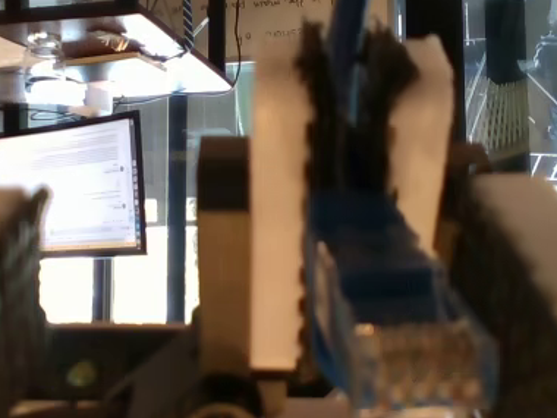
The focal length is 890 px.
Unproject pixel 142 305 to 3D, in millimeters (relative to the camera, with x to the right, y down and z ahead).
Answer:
(-425, 303, 2788)

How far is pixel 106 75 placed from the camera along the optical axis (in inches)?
80.07

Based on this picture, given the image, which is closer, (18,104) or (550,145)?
(18,104)

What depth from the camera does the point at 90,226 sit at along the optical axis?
2.083 m

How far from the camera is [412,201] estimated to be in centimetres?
10.1

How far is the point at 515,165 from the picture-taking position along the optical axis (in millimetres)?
2770

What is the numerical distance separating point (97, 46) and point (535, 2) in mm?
1692

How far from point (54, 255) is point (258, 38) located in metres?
2.345

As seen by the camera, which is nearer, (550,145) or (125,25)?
(125,25)

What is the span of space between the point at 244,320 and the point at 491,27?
2.752 m

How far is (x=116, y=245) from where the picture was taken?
2038mm

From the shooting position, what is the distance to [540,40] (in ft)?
10.045

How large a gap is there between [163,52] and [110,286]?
43.85 inches

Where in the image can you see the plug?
[389,323]

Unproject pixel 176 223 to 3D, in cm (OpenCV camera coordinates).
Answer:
(-30.1, 4.3, 262.4)

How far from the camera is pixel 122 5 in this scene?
65.21 inches

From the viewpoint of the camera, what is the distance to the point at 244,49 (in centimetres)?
243.3

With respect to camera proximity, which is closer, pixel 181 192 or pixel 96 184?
pixel 96 184
